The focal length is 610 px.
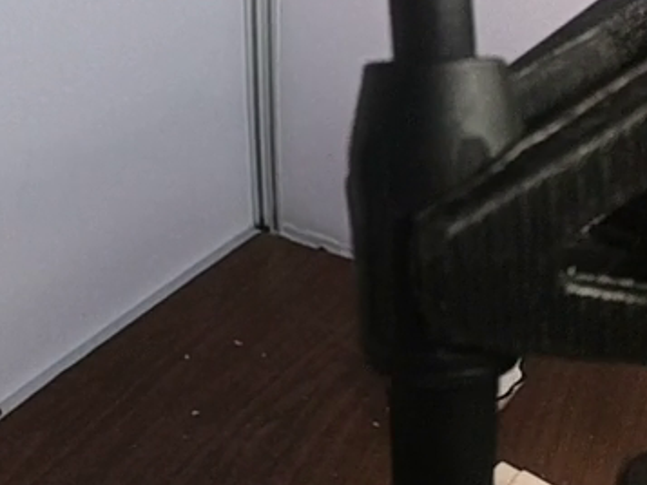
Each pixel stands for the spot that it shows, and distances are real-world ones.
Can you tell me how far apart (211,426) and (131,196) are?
293 millimetres

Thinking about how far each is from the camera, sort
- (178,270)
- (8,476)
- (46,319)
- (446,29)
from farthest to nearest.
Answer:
1. (178,270)
2. (46,319)
3. (8,476)
4. (446,29)

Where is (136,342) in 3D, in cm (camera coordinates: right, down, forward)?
(-21.0, 11.2, 66.0)

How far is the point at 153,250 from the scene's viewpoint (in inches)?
29.29

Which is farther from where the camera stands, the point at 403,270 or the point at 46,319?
the point at 46,319

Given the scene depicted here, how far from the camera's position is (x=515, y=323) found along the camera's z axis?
7.1 centimetres

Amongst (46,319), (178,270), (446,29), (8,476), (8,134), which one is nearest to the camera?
(446,29)

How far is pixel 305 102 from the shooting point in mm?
826

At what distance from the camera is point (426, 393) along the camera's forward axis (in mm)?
77

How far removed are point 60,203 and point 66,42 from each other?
0.17m

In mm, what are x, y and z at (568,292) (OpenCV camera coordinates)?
(29, 6, 69)

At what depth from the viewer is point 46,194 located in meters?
0.58

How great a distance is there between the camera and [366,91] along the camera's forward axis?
74 millimetres

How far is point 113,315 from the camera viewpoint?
2.319 ft

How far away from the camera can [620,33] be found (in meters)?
0.09

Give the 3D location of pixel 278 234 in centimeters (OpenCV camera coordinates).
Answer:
(-6.5, -1.2, 87.2)

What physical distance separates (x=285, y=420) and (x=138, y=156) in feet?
1.14

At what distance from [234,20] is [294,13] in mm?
80

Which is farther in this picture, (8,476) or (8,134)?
(8,134)

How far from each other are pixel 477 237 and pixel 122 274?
693 mm

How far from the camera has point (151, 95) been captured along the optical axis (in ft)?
2.23

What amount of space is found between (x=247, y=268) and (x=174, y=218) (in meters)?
0.12

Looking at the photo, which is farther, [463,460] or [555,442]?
[555,442]
